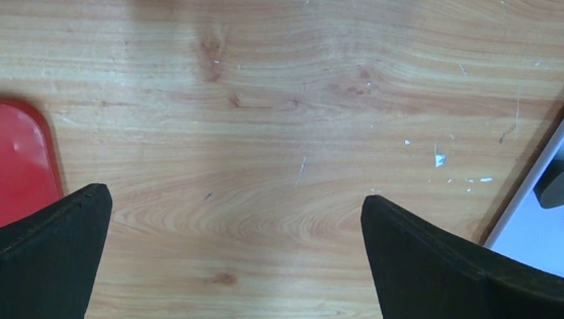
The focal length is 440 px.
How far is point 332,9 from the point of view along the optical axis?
0.796 ft

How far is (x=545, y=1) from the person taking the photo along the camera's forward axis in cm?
26.1

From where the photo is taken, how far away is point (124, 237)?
295 mm

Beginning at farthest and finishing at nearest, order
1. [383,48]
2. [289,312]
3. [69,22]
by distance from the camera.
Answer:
[289,312] > [383,48] > [69,22]

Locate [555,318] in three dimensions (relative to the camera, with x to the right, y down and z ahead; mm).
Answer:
(37, 21, 64)

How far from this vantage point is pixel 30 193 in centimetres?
26.3

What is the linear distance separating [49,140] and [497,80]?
0.28 meters

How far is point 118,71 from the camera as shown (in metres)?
0.24

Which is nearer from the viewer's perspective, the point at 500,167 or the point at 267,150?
the point at 267,150

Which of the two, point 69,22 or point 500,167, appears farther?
point 500,167

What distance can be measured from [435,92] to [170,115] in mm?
163

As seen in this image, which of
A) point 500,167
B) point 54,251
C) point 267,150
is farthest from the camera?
point 500,167

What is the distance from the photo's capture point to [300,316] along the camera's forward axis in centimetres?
35.9

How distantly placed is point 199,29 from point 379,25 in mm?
101

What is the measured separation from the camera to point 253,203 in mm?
298

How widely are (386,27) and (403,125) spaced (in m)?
0.07

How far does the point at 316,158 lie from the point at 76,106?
15.2cm

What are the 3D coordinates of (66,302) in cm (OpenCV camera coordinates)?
(-5.6, 3.7, 11.0)

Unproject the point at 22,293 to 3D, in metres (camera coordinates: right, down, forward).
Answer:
(-0.054, 0.028, 0.086)

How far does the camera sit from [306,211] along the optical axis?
308 mm

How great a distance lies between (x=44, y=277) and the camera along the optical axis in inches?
3.79

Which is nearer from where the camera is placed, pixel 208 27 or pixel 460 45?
pixel 208 27
